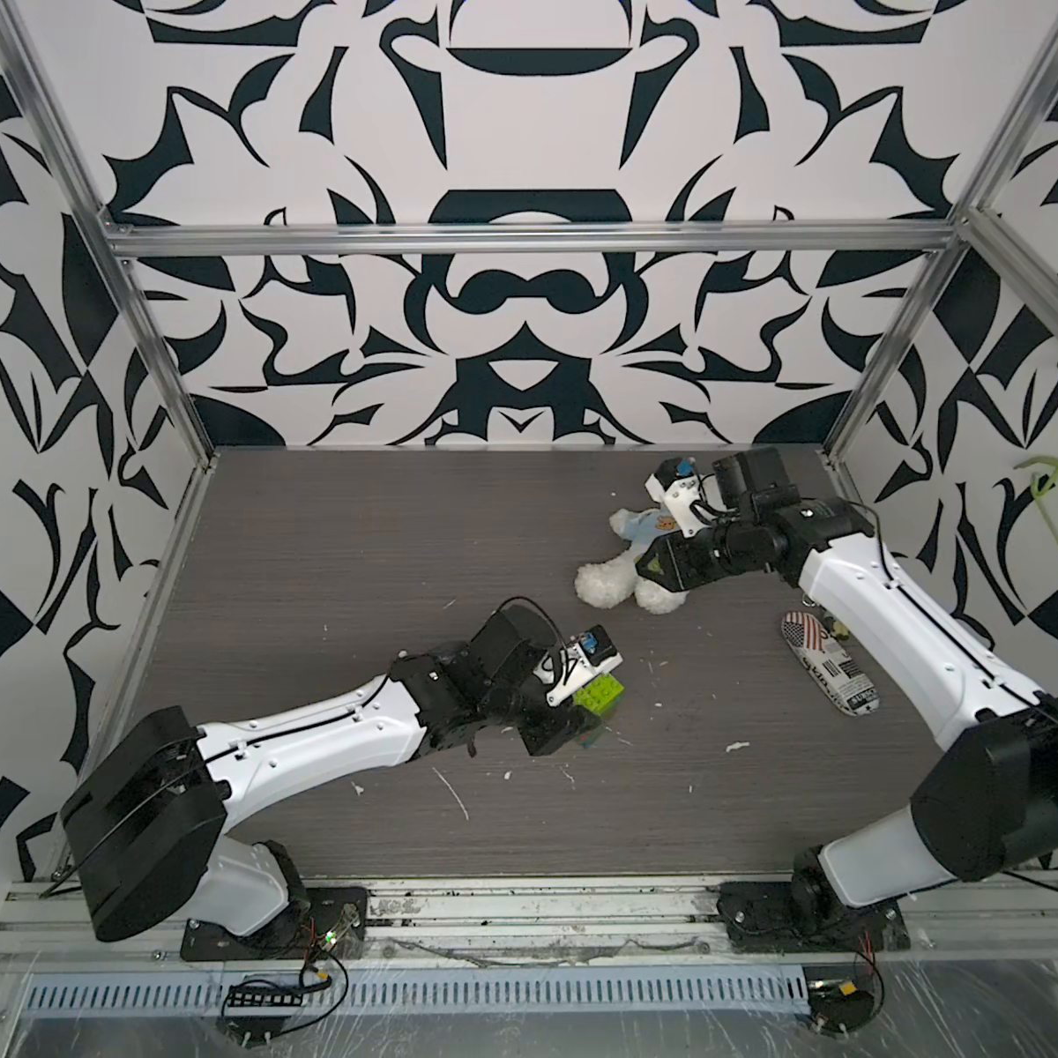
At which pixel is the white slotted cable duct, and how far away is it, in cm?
(580, 986), 72.0 cm
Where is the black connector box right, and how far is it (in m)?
(833, 1003), 0.738 m
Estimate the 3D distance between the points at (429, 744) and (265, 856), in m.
0.216
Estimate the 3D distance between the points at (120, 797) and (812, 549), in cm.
55.6
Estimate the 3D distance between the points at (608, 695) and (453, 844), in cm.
26.4
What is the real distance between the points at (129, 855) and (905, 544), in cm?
112.2
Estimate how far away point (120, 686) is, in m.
0.988
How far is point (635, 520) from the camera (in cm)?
106.7
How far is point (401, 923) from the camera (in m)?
0.763
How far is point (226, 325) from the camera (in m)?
1.069
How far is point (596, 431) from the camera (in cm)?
125.7
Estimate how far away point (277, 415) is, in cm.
121.0
